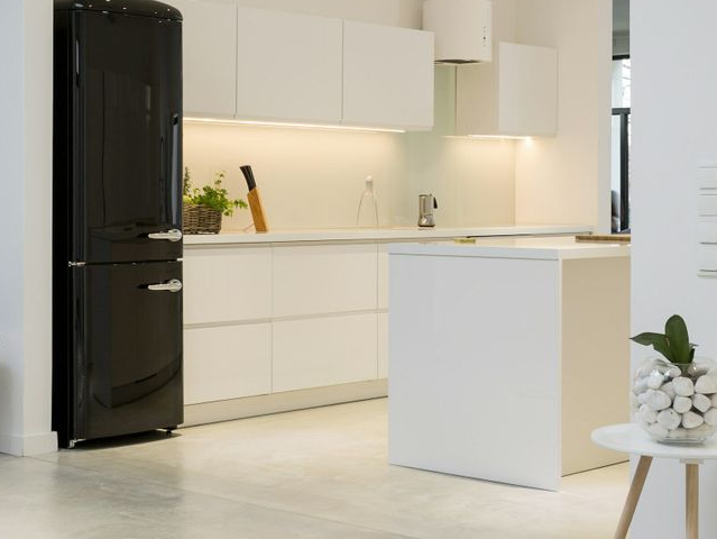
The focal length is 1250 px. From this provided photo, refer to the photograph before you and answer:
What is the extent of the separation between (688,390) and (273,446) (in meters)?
2.80

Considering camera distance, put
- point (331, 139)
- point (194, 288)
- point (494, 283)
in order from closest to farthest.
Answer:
point (494, 283)
point (194, 288)
point (331, 139)

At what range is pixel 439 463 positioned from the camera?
4839 millimetres

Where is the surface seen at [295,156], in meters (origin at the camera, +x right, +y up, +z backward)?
(-0.36, 0.64, -7.12)

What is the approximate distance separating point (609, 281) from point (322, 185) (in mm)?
2769

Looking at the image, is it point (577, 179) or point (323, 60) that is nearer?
point (323, 60)

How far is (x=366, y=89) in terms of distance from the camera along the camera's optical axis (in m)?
6.98

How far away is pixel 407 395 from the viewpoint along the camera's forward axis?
494 centimetres

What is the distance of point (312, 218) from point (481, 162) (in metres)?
1.57

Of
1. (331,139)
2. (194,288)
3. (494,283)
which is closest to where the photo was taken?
(494,283)

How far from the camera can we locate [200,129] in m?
6.58

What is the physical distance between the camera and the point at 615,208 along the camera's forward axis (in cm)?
1332

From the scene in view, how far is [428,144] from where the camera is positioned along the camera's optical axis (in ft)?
25.9

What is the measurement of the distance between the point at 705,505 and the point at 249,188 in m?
3.55

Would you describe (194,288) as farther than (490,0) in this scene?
No

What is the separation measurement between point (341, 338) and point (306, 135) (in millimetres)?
1298

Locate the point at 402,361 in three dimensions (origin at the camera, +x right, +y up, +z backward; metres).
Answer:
(0.17, -0.36, -4.96)

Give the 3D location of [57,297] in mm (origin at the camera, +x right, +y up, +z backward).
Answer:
(-1284, -117, -5365)

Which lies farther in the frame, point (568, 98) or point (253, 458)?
point (568, 98)

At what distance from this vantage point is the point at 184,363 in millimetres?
5796

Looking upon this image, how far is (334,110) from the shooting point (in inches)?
268

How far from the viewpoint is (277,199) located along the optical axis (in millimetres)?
7046

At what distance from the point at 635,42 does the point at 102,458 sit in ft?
9.37
